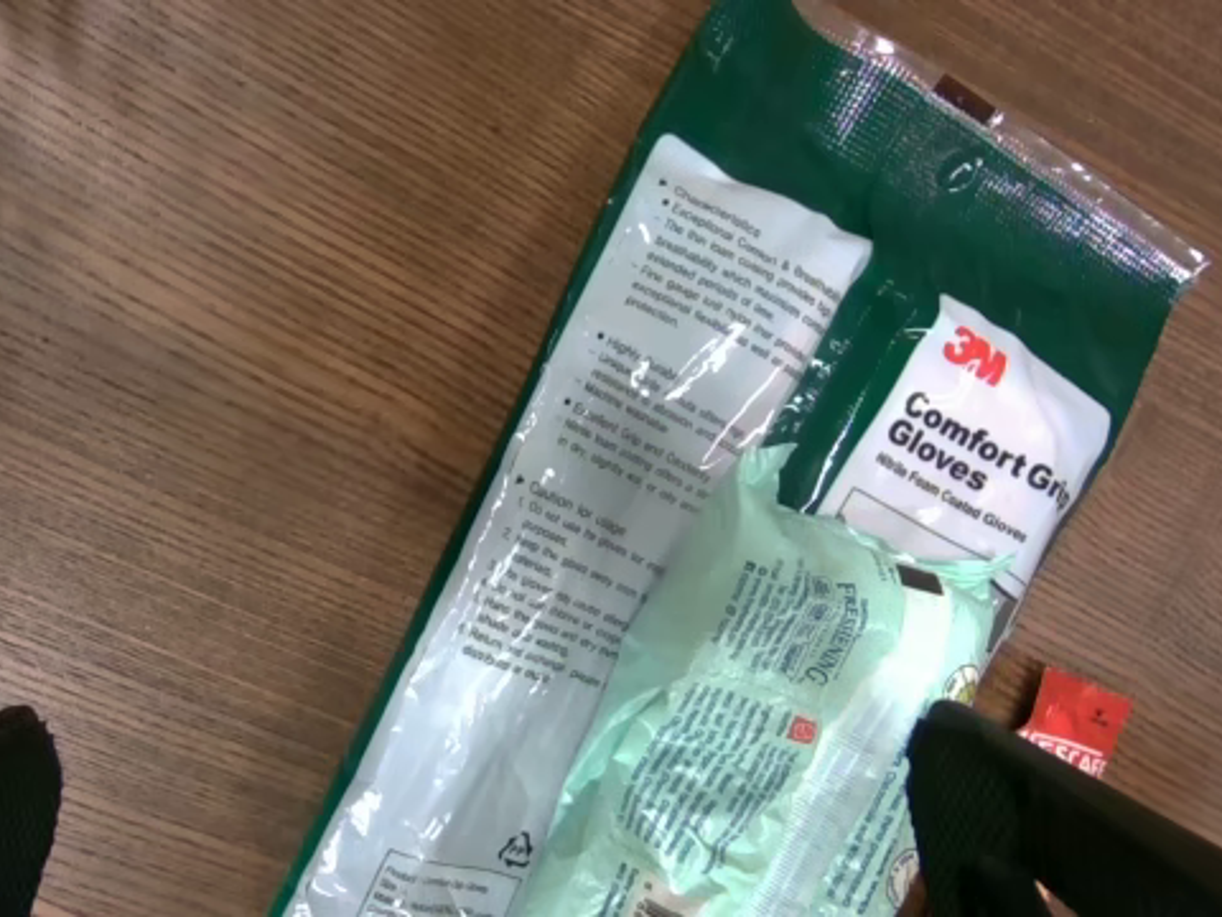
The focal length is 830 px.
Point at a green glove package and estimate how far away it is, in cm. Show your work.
Location: (874, 291)
Edge pixels: (501, 437), (982, 666)
Apparent span = sqrt((982 - 501)**2 + (666 - 437)**2) = 533 px
True span ~ 10.9 cm
Distance from the camera = focal length * true span / apparent span = 830 * 10.9 / 533 = 17.0 cm
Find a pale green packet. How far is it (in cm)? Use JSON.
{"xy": [800, 635], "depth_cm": 15.1}
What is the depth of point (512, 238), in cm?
17.7
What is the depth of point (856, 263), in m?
0.180
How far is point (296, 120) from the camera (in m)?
0.169
